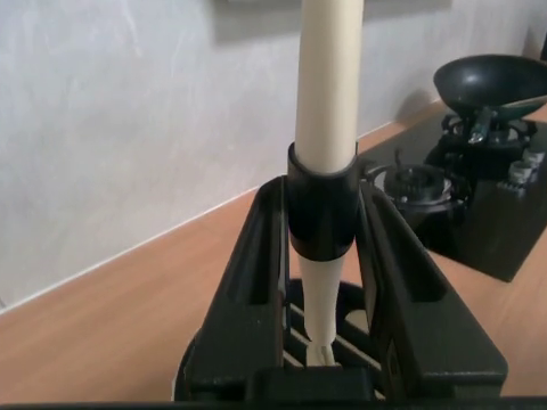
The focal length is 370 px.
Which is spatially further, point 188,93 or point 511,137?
point 511,137

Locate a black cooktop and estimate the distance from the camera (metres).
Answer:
(478, 171), 0.662 metres

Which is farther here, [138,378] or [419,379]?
[138,378]

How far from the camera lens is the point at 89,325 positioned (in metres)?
0.45

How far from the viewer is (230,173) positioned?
698 millimetres

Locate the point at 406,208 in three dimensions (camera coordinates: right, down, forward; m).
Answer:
(0.213, 0.006, 0.584)

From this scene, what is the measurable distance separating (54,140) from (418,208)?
0.53 meters

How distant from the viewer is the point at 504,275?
0.46 meters

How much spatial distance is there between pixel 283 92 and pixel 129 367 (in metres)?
0.54

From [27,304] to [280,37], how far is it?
0.57m

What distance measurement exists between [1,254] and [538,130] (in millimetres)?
991

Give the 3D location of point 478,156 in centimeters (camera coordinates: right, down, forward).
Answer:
(39.8, -9.5, 69.8)

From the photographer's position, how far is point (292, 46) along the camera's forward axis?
0.69 meters

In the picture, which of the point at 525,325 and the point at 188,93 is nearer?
the point at 525,325

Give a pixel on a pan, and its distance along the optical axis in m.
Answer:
(498, 83), 0.809 m

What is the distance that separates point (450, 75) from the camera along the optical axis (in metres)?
0.81

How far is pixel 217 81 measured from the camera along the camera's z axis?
606 mm

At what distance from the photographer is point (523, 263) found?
483 millimetres

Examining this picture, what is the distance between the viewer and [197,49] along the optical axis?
56.2 cm
